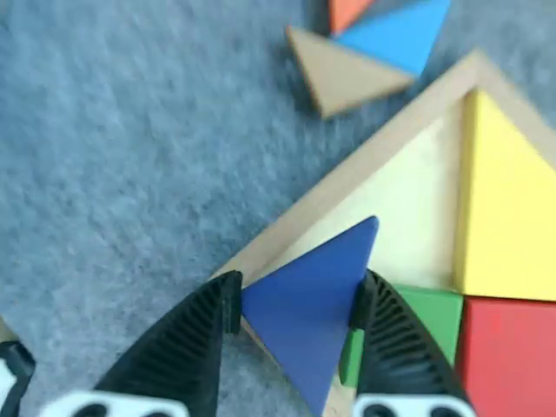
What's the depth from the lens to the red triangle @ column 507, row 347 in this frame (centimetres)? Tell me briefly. The depth of the red triangle @ column 507, row 347 is 12.7cm.
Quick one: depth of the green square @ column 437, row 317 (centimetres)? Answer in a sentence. The green square @ column 437, row 317 is at a depth of 12.7cm.
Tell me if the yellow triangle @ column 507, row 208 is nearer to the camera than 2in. no
